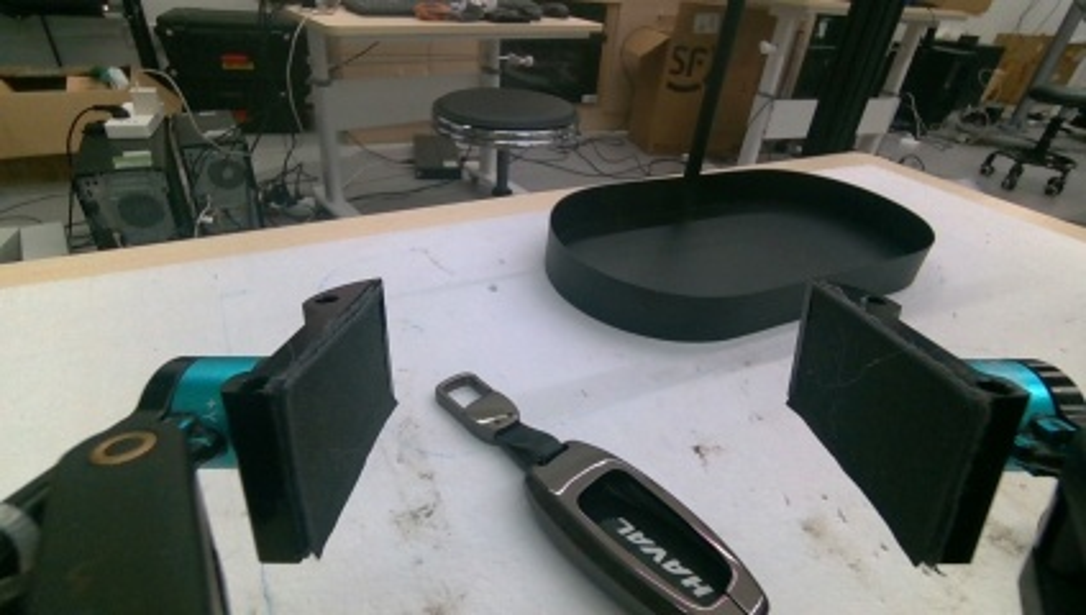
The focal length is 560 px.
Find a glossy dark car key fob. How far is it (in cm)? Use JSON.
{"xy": [615, 521], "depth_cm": 19.0}
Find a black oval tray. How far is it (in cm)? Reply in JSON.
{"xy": [687, 254], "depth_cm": 40.3}
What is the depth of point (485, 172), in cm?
215.2
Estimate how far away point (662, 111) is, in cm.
263.5
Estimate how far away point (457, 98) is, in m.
1.208
